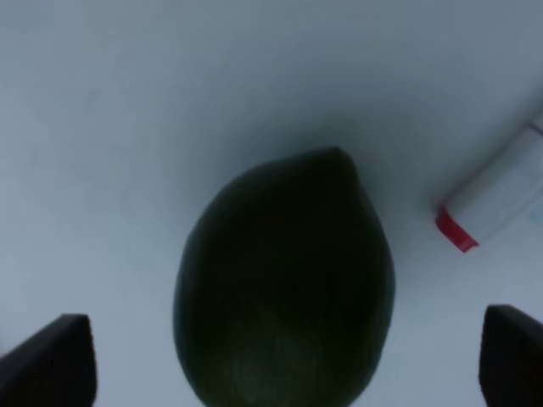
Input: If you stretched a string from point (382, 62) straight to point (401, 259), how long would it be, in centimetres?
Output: 6.6 centimetres.
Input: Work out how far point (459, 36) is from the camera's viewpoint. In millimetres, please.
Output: 154 millimetres.
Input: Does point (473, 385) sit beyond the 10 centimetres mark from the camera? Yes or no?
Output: Yes.
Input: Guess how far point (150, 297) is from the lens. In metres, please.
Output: 0.189 metres.
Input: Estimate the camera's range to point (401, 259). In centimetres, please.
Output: 17.6 centimetres.
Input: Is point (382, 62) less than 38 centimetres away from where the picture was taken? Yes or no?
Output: Yes.
